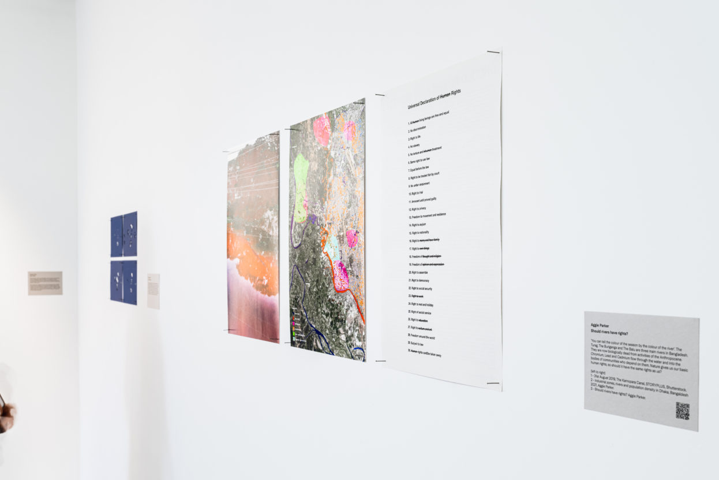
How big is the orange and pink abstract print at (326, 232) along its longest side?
2.5 feet
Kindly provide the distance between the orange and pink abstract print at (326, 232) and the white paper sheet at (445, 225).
1.7 feet
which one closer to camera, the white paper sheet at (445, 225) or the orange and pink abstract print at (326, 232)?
the white paper sheet
